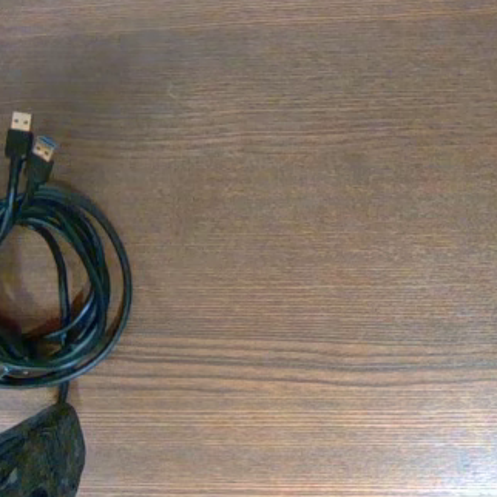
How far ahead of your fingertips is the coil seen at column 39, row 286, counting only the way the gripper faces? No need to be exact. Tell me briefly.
Something like 25 cm.
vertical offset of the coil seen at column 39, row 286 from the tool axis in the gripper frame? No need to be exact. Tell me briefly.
Shift 11 cm down.
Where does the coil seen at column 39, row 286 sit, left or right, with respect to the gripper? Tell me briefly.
Left, no doubt.
